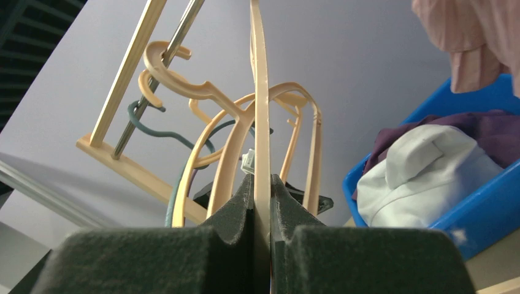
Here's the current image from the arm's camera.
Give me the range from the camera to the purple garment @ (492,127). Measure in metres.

About 0.507 m.

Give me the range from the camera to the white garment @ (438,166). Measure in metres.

About 0.425 m.

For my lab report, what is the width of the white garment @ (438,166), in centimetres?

About 13.2 cm.

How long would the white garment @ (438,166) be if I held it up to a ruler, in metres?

About 0.227 m.

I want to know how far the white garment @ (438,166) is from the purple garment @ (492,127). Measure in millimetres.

About 193 mm.

